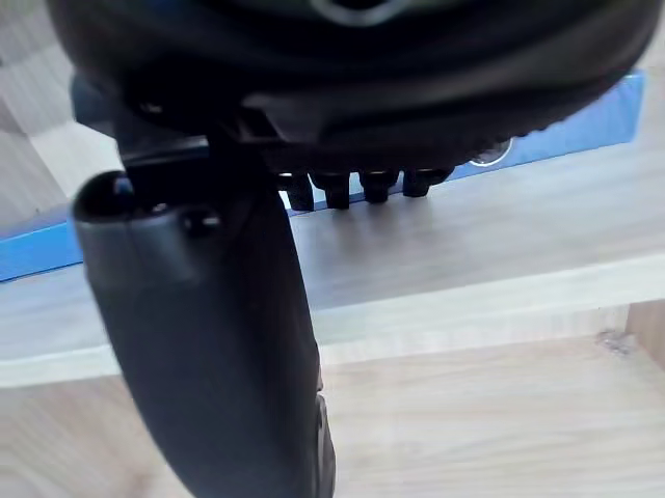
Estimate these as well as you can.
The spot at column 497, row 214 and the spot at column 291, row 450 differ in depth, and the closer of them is the spot at column 291, row 450.
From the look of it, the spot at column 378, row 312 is nine centimetres from the camera.
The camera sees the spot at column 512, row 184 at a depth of fourteen centimetres.
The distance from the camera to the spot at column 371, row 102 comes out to five centimetres.
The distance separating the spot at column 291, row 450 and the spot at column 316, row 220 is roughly eleven centimetres.
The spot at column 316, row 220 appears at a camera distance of sixteen centimetres.
